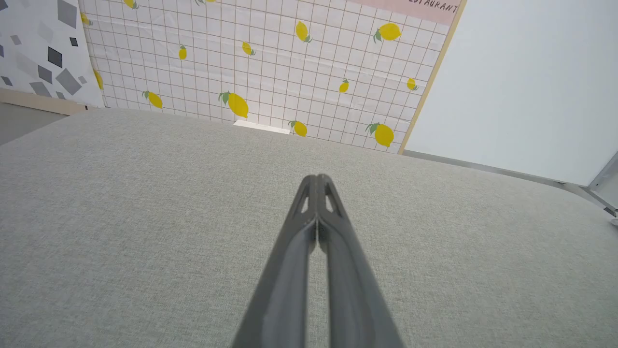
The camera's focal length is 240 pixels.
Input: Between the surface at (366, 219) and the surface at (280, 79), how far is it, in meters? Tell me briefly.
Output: Looks like 0.742 m.
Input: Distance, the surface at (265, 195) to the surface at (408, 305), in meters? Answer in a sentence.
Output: I get 0.184 m.
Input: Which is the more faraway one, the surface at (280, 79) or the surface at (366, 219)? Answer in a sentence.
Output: The surface at (280, 79) sits farther back.
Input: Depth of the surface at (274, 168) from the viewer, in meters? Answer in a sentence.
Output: The camera is 0.343 m from the surface at (274, 168).
